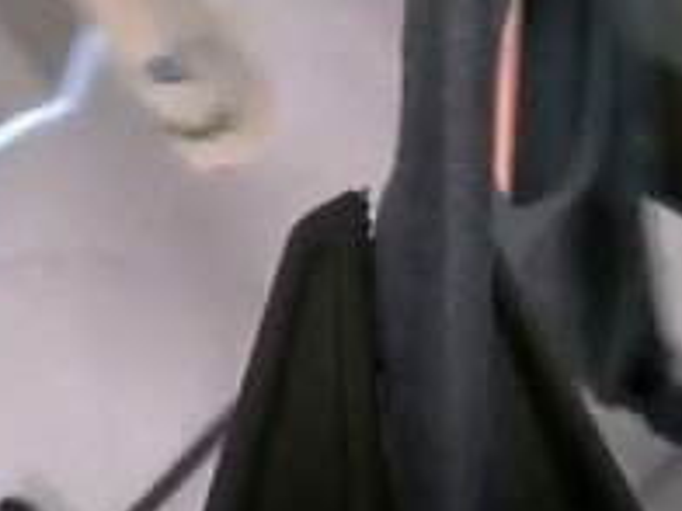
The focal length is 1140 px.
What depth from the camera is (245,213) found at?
1.344 metres

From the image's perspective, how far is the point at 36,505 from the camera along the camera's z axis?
1.220 meters

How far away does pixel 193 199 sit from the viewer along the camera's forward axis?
137.3cm

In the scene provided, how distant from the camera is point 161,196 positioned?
54.67 inches

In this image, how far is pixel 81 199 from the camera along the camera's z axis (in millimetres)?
1420

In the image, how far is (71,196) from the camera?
1.428 m

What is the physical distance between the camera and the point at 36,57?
1.470 meters

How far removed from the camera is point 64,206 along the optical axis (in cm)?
142.5

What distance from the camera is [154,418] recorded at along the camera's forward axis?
1.236 meters
